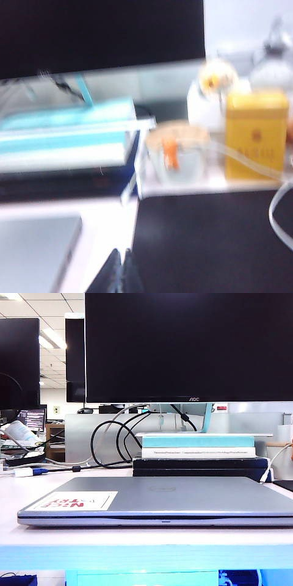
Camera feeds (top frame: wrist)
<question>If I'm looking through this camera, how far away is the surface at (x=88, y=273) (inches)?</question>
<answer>12.2</answer>
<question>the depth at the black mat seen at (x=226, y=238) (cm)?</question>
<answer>33.3</answer>
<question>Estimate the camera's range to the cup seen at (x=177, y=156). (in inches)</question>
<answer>16.0</answer>
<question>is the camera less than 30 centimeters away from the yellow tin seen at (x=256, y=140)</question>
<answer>No</answer>
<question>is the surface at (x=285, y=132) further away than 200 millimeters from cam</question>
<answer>Yes</answer>
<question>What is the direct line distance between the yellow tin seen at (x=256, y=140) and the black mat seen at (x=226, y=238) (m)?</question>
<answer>0.154</answer>
